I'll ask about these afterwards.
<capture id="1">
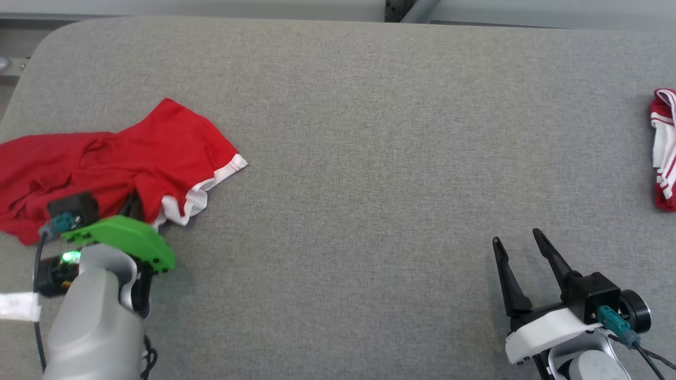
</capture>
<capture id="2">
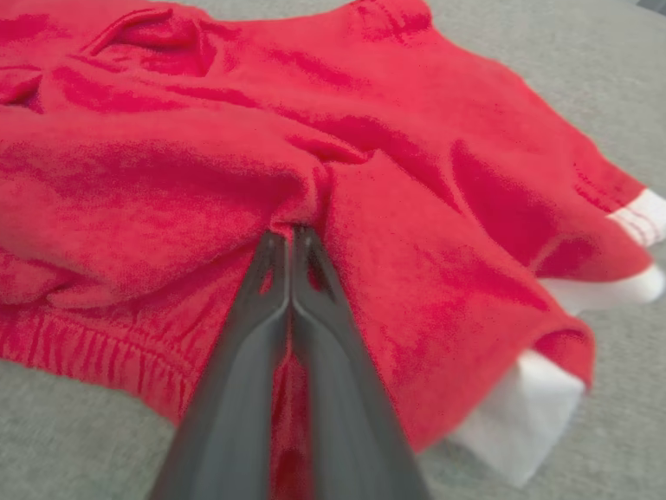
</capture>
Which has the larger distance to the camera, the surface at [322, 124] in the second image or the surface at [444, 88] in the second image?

The surface at [444, 88] in the second image sits farther back.

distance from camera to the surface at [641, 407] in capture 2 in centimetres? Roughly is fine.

Close to 14 cm.

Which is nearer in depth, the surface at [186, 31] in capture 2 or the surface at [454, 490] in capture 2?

the surface at [454, 490] in capture 2

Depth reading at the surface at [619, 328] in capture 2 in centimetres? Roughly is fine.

The camera is 15 cm from the surface at [619, 328] in capture 2.

